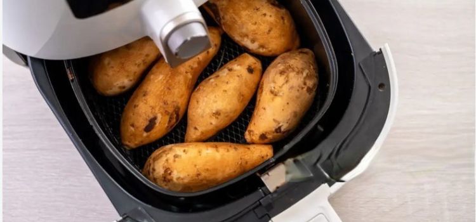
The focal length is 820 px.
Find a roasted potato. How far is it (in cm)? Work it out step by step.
Position in the image: (202, 164)
Edge pixels: (142, 172), (271, 154)
Size in the image = sqrt((271 - 142)^2 + (172 - 154)^2) = 130 px
Real size: about 10.7 cm
Distance = focal length * real size / size in the image = 820 * 10.7 / 130 = 67.5 cm
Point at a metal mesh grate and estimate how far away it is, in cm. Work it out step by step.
Position in the image: (177, 135)
Edge pixels: (93, 112), (320, 103)
Size in the image = sqrt((320 - 93)^2 + (112 - 103)^2) = 227 px
Real size: about 20.0 cm
Distance = focal length * real size / size in the image = 820 * 20.0 / 227 = 72.2 cm
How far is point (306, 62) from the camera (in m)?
0.694
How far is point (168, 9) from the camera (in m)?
0.593
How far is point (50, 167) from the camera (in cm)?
81.4
